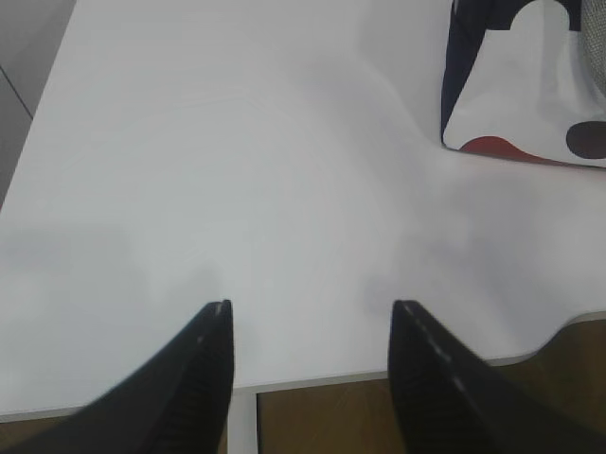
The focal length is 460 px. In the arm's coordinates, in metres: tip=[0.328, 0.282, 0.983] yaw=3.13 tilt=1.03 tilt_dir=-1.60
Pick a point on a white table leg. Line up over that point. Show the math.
White table leg: at (242, 409)
Where the gripper would land: below the image
Error right in the image ≈ -0.040 m
Error up in the image ≈ 0.044 m
Image right, in the arm's axes = (cos(yaw), sin(yaw)) = (cos(3.13), sin(3.13)) = (-1.000, 0.012)
Image up, in the arm's axes = (-sin(yaw), cos(yaw)) = (-0.012, -1.000)
Move = error right * image right + error up * image up = -0.040 * (-1.000, 0.012) + 0.044 * (-0.012, -1.000) = (0.039, -0.044) m
Goal = tip + move = (0.328, 0.282) + (0.039, -0.044) = (0.367, 0.238) m
Distance to move = sqrt(0.039^2 + (-0.044)^2) = 0.059 m
Already lined up (within 0.02 m)? 0.059 >= 0.02, so no
